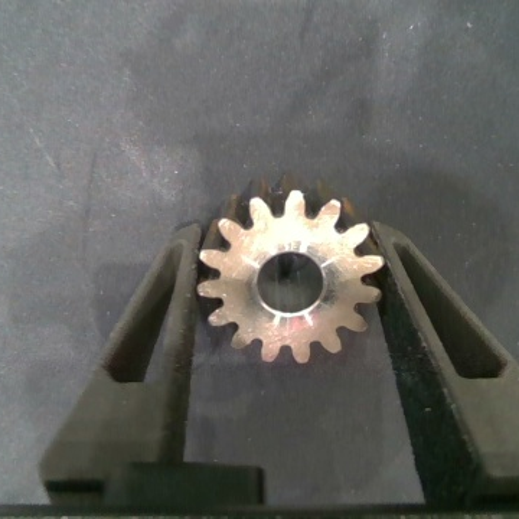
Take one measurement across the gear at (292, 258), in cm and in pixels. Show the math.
True size ≈ 3.5 cm
Opposite edges: (285, 345), (298, 191)
Size in the image = √((298 - 285)² + (345 - 191)²) = 155 px
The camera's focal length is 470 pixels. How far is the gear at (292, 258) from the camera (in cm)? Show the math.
Distance = focal length × true size / size in the image = 470 × 3.5 / 155 = 10.6 cm
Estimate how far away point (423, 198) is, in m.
0.121
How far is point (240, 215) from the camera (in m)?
0.110
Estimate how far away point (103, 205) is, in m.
0.127
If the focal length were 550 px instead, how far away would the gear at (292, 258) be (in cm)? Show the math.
Distance = focal length × true size / size in the image = 550 × 3.5 / 155 = 12.4 cm
